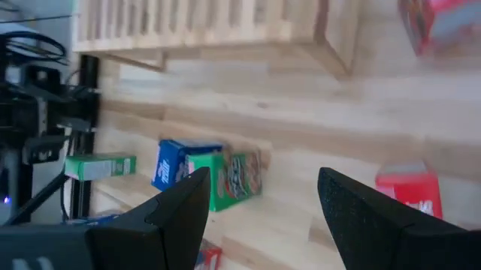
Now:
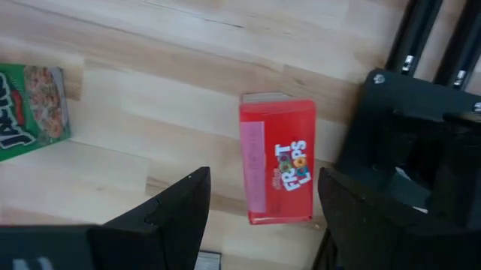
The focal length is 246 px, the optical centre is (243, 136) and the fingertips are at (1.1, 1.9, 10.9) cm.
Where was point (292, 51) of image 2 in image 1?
[432, 124]
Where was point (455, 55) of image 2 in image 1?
out of view
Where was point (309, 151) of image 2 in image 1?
[436, 207]
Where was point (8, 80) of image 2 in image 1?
[239, 160]
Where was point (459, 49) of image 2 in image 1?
out of view
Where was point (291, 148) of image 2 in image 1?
[419, 205]
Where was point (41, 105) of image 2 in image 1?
[250, 173]
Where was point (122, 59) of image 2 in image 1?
[294, 142]
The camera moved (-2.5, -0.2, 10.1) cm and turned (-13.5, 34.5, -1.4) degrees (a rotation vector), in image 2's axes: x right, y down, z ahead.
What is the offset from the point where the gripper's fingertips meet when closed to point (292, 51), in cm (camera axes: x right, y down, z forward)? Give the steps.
Same point in image 1: (432, 124)
Lens distortion: small
With the camera's turn undone = (432, 124) rotated by (13.5, -34.5, 1.4) degrees = (259, 74)
Parallax in x = 259 - 292 = -33 px
Pixels from centre = 259 - 243 = 16 px
Depth = (focal length * move right - pixels from centre * move ahead) / parallax = (246 * (-2.5) - 16 * 10.1) / (-33) = (-615 - 161.6) / (-33) = -776.6 / (-33) = 23.5 cm
Right of the camera = (x - centre x) * depth / focal length = (292 - 243) * 23.5 / 246 = 4.7 cm
Down from the camera = (y - centre y) * depth / focal length = (51 - 136) * 23.5 / 246 = -8.1 cm
From the fingertips = (right, down, depth) - fingertips = (4.7, -8.1, 23.5) - (1.1, 1.9, 10.9) = (3.6, -10.0, 12.6) cm
Between the fingers? no
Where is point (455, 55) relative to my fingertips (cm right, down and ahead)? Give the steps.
Same point in image 1: out of view, so can't triangulate
Depth by eye ~ 22.6 cm
Right of the camera ~ 19.8 cm
Down from the camera ~ -7.5 cm
From the fingertips = (right, down, depth) - fingertips = (19.8, -7.5, 22.6) - (1.1, 1.9, 10.9) = (18.7, -9.4, 11.7) cm
Between the fingers? no
